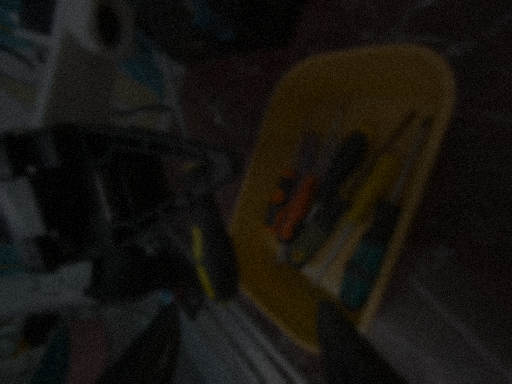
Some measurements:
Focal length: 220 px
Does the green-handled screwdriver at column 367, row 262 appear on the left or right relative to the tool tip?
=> right
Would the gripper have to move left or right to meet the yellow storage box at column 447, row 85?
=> right
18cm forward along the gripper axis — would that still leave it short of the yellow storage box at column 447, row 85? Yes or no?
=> no
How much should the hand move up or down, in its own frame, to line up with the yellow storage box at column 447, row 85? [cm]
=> 8.1cm up
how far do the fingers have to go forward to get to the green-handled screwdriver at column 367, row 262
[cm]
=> 8.3cm
